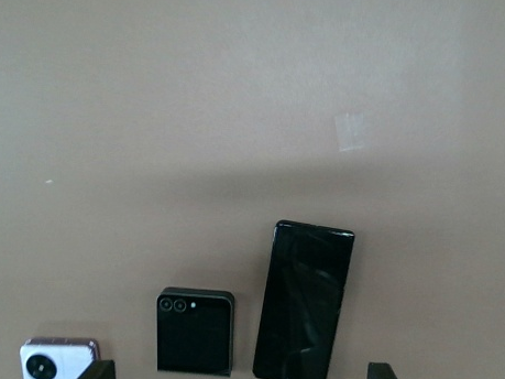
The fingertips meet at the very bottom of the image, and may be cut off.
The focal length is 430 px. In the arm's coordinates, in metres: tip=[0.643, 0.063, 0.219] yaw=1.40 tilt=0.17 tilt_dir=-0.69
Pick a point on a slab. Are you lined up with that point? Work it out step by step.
Slab: pixel (304, 303)
Spot straight below the gripper: (278, 223)
Error right in the picture ~ 0.022 m
Error up in the picture ~ -0.075 m
Picture right, in the arm's axes = (cos(yaw), sin(yaw)) = (cos(1.40), sin(1.40)) = (0.170, 0.985)
Picture up, in the arm's axes = (-sin(yaw), cos(yaw)) = (-0.985, 0.170)
Move = error right * picture right + error up * picture up = 0.022 * (0.170, 0.985) + (-0.075) * (-0.985, 0.170) = (0.078, 0.009) m
New position = tip + move = (0.643, 0.063) + (0.078, 0.009) = (0.721, 0.072) m
Distance to move = sqrt(0.078**2 + 0.009**2) = 0.079 m
Lined up (within 0.02 m)? 0.079 >= 0.02, so no
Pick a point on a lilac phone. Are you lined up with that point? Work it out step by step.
Lilac phone: pixel (57, 374)
Spot straight below the gripper: (278, 223)
Error right in the picture ~ -0.223 m
Error up in the picture ~ -0.153 m
Picture right, in the arm's axes = (cos(yaw), sin(yaw)) = (cos(1.40), sin(1.40)) = (0.170, 0.985)
Picture up, in the arm's axes = (-sin(yaw), cos(yaw)) = (-0.985, 0.170)
Move = error right * picture right + error up * picture up = -0.223 * (0.170, 0.985) + (-0.153) * (-0.985, 0.170) = (0.113, -0.246) m
New position = tip + move = (0.643, 0.063) + (0.113, -0.246) = (0.756, -0.183) m
Distance to move = sqrt(0.113**2 + (-0.246)**2) = 0.271 m
Lined up (within 0.02 m)? 0.271 >= 0.02, so no
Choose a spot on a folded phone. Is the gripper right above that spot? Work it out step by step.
Folded phone: pixel (195, 332)
Spot straight below the gripper: (278, 223)
Error right in the picture ~ -0.080 m
Error up in the picture ~ -0.105 m
Picture right, in the arm's axes = (cos(yaw), sin(yaw)) = (cos(1.40), sin(1.40)) = (0.170, 0.985)
Picture up, in the arm's axes = (-sin(yaw), cos(yaw)) = (-0.985, 0.170)
Move = error right * picture right + error up * picture up = -0.080 * (0.170, 0.985) + (-0.105) * (-0.985, 0.170) = (0.090, -0.097) m
New position = tip + move = (0.643, 0.063) + (0.090, -0.097) = (0.733, -0.034) m
Distance to move = sqrt(0.090**2 + (-0.097)**2) = 0.132 m
Lined up (within 0.02 m)? 0.132 >= 0.02, so no
